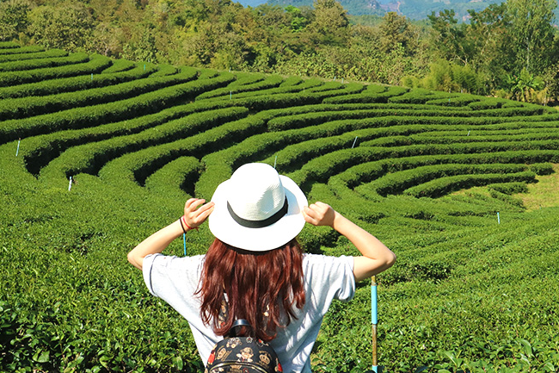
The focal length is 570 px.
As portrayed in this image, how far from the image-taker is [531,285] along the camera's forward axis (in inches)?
308

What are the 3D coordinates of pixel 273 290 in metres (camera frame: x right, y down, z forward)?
(-0.03, 0.46, 2.55)

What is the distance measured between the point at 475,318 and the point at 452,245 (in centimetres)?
866

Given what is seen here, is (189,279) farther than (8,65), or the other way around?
(8,65)

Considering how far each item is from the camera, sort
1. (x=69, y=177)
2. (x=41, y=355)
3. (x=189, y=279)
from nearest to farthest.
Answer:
1. (x=189, y=279)
2. (x=41, y=355)
3. (x=69, y=177)

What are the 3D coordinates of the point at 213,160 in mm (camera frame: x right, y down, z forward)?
(-2963, -1163, 25460)

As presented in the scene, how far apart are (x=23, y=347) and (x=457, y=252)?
10611 millimetres

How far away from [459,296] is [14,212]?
27.4 feet

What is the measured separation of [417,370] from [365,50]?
75761 millimetres

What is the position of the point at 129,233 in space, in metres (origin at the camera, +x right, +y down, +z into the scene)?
(-2.84, 0.89, 10.70)

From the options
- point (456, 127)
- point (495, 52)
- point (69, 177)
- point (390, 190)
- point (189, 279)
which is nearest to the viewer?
point (189, 279)

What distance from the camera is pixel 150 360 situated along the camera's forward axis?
3.47m

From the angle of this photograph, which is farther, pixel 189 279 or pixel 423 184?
pixel 423 184

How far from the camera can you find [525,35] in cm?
5912

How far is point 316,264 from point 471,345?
2.63 meters

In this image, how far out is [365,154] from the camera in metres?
29.0

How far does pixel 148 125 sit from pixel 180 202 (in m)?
10.1

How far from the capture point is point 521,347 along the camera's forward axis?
4036 mm

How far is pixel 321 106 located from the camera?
34.3m

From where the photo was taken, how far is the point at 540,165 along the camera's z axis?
31.3 meters

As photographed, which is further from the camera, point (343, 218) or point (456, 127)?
point (456, 127)

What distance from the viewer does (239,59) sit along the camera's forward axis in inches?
2632

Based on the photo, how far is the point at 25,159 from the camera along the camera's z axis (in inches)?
837
